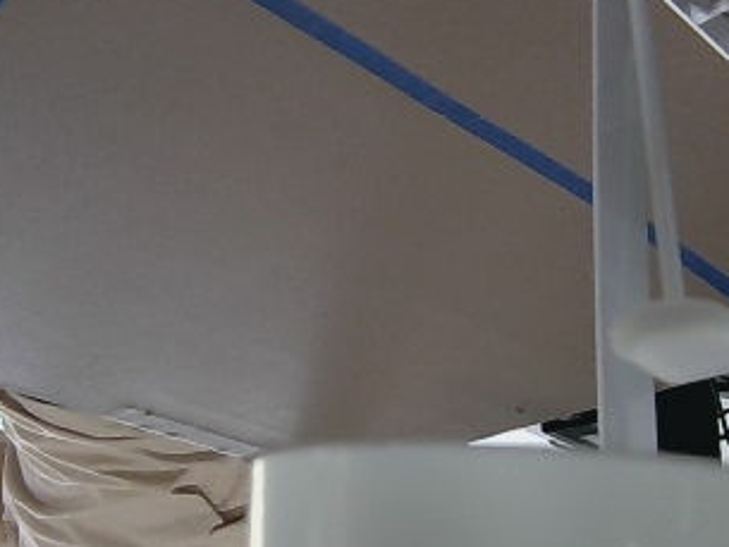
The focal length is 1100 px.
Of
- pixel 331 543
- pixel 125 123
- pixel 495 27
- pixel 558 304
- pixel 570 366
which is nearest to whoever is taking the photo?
pixel 331 543

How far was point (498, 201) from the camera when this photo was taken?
17.03 inches

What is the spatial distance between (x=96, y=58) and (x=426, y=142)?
0.378 ft

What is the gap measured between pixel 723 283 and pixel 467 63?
0.606ft

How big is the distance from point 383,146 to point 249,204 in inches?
2.81

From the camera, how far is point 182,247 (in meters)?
0.488

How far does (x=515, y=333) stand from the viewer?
1.780ft

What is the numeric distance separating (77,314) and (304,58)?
25.0cm

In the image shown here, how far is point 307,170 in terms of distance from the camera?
42.4 centimetres

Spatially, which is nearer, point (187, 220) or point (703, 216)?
point (703, 216)

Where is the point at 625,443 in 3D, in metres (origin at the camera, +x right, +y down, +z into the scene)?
(0.054, 0.035, 0.226)

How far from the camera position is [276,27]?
351mm

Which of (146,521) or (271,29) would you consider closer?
(271,29)

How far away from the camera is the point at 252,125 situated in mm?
399

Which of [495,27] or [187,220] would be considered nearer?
[495,27]

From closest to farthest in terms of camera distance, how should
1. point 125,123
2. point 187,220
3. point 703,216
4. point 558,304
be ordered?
1. point 125,123
2. point 703,216
3. point 187,220
4. point 558,304

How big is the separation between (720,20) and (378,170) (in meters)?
0.142

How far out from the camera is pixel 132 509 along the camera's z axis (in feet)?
4.398

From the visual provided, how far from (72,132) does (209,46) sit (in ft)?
0.258

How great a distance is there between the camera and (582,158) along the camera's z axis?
40.3 cm

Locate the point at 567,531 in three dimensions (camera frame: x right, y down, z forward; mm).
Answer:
(19, 24, 100)

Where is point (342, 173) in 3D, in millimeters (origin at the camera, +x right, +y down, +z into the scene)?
(-8, -38, 423)

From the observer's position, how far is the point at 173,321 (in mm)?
561
